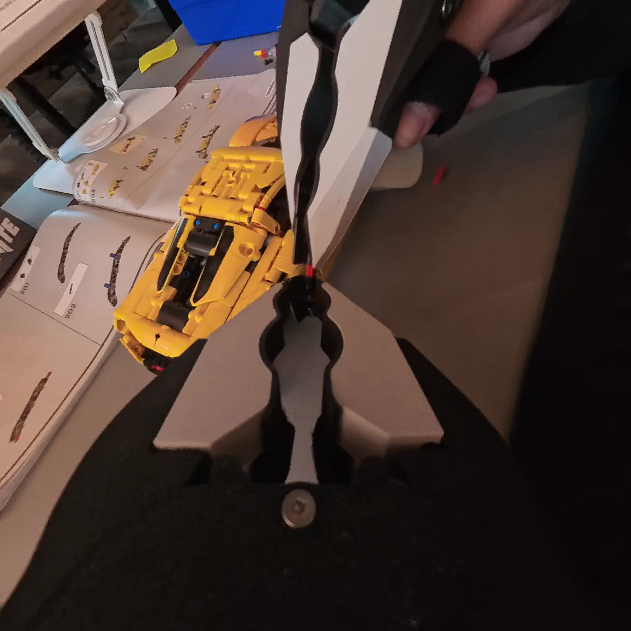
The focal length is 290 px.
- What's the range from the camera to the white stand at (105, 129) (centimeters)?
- 40.6 centimeters.
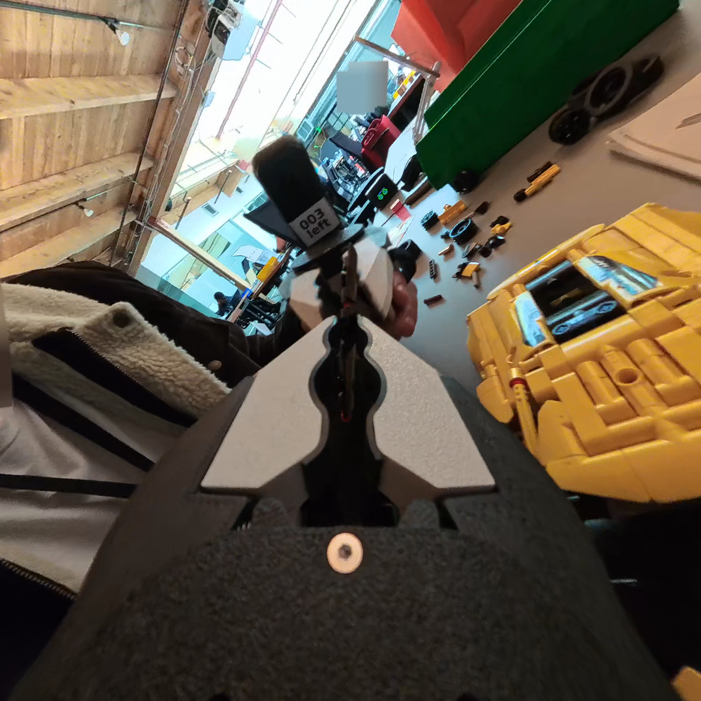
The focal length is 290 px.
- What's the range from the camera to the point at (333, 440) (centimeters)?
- 30.1 centimeters.
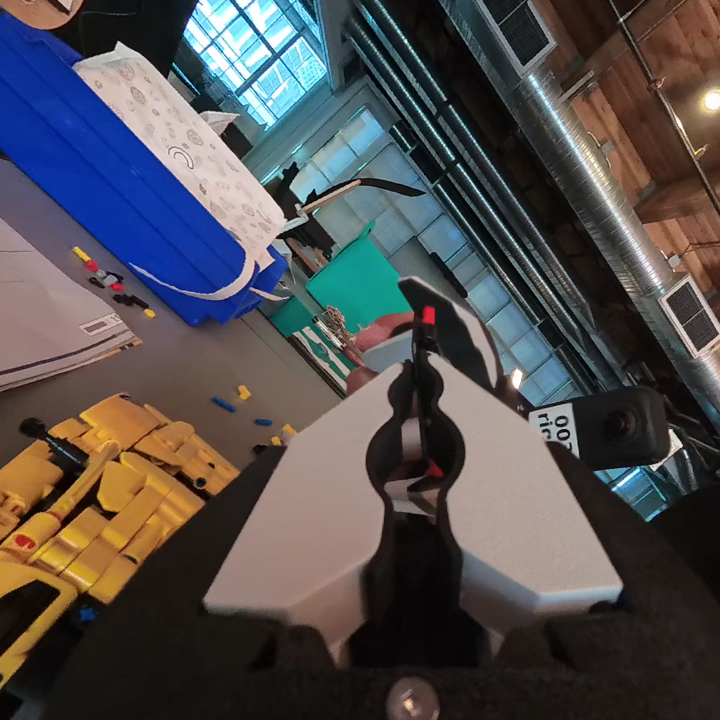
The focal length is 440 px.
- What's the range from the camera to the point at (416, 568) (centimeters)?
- 28.9 centimeters.
